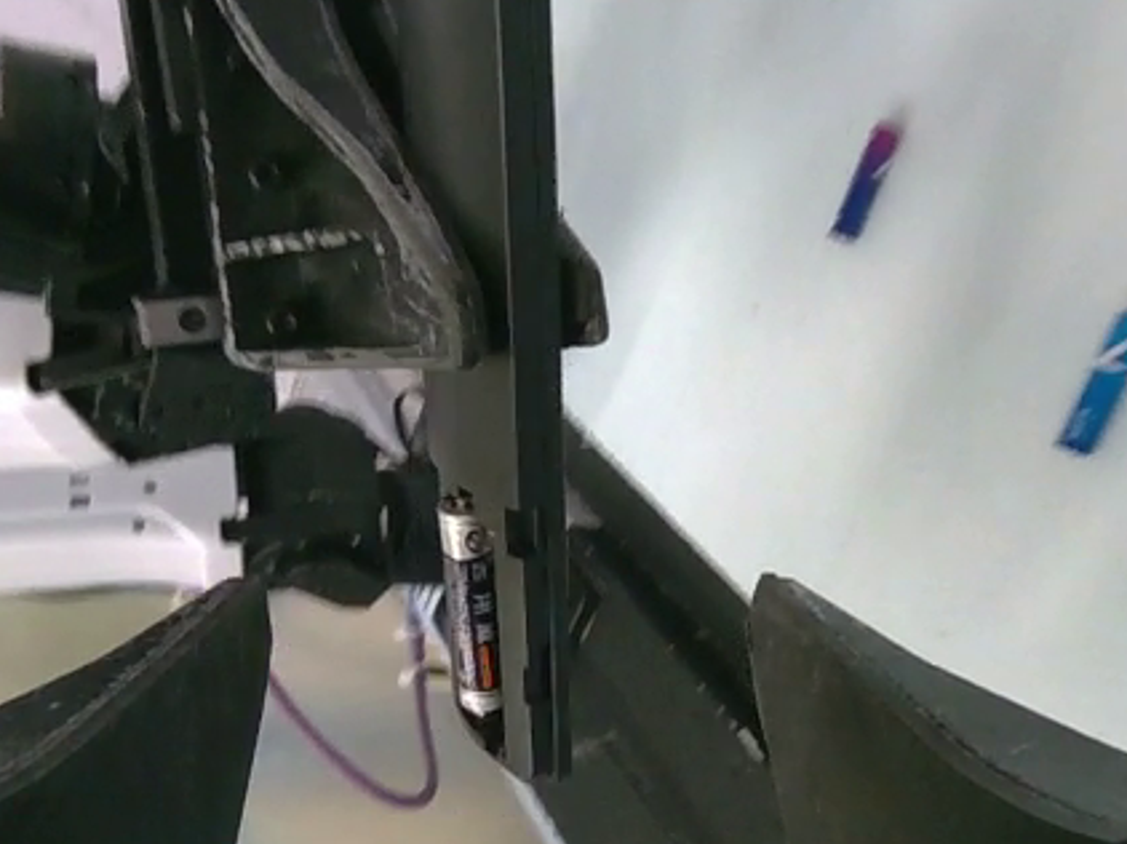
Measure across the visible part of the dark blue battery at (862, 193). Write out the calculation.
True size ≈ 4.5 cm
Edge pixels: (844, 239), (892, 120)
Apparent size = √((892 − 844)² + (239 − 120)²) = 128 px
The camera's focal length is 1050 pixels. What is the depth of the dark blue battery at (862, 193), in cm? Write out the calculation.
Depth = focal length × true size ÷ apparent size = 1050 × 4.5 ÷ 128 = 36.9 cm
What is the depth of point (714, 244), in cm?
45.4
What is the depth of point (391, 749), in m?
0.643
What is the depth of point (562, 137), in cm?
56.2
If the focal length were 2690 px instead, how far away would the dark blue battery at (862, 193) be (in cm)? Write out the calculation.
Depth = focal length × true size ÷ apparent size = 2690 × 4.5 ÷ 128 = 94.6 cm
